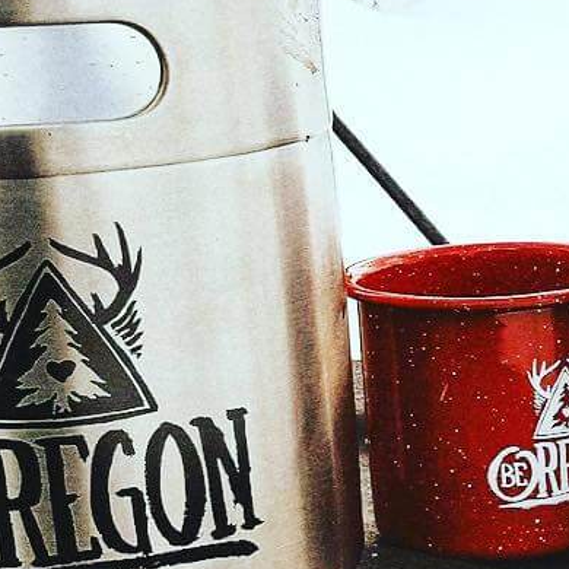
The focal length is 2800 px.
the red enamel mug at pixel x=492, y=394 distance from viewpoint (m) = 0.771
